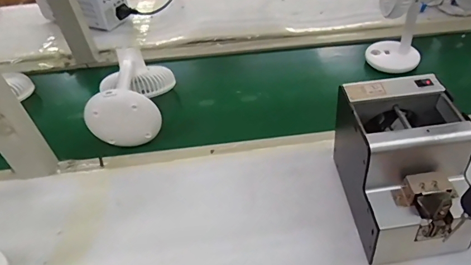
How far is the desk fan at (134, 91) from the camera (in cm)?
64.6
